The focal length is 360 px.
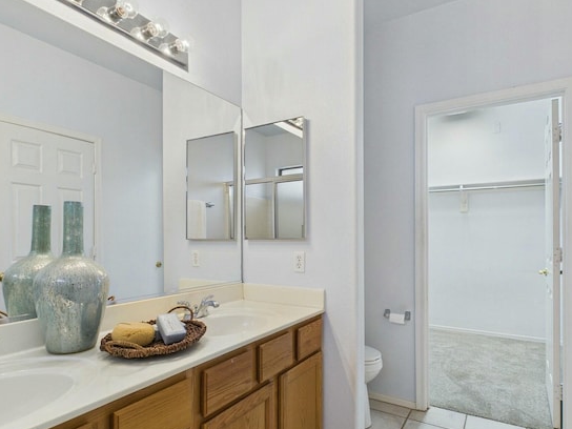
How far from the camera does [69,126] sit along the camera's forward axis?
139cm

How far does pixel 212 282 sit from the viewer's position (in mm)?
2024

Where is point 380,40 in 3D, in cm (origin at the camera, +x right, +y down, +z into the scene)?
(73, -136, 281)

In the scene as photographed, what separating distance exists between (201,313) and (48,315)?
0.74m

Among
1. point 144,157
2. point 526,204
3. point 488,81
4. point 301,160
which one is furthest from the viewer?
point 526,204

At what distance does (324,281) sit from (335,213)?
1.20ft

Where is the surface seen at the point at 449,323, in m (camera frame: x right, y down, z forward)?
(2.02, 1.35, 4.44)

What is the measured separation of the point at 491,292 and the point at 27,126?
460 centimetres

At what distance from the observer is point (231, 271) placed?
2.15 meters

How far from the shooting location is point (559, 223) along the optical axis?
2.21 meters

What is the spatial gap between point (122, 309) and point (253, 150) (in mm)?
1158

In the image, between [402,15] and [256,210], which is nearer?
[256,210]

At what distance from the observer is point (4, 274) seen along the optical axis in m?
1.20

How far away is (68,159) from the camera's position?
1.39 metres

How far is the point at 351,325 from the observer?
1.84 meters

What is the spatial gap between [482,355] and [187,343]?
342 cm

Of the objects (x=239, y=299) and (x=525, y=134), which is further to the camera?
(x=525, y=134)

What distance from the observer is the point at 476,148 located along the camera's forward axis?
431 centimetres

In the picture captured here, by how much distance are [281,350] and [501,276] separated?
3.59m

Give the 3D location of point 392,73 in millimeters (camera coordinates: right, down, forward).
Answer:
(813, -1078, 2741)

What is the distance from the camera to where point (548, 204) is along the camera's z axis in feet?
8.15

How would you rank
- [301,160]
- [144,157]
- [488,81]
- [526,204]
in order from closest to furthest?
[144,157], [301,160], [488,81], [526,204]

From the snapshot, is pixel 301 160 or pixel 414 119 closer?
pixel 301 160
